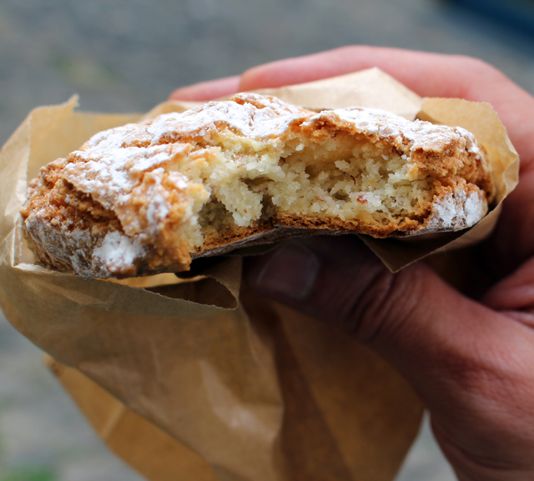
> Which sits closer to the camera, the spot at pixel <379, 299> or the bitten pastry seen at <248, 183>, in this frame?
bitten pastry seen at <248, 183>
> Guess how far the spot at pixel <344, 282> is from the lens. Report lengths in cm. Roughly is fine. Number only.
16
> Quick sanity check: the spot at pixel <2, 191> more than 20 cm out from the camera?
no
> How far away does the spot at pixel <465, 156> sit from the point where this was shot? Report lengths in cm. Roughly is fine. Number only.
13
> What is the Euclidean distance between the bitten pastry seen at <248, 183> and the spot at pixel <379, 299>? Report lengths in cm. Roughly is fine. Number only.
5
